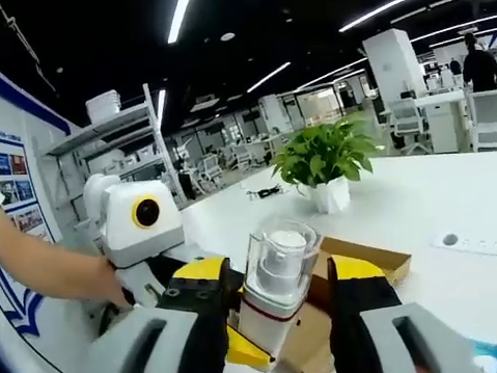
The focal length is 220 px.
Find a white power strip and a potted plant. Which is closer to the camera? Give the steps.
White power strip: at (446, 241), depth ≈ 37.6 cm
Potted plant: at (324, 156), depth ≈ 69.9 cm
Compare the depths: 37.6 < 69.9
Closer to the camera: white power strip
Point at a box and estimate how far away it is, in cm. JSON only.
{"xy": [314, 326], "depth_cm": 32.4}
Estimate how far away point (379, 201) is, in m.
0.709
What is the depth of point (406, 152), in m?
3.174
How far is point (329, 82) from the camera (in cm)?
538.8
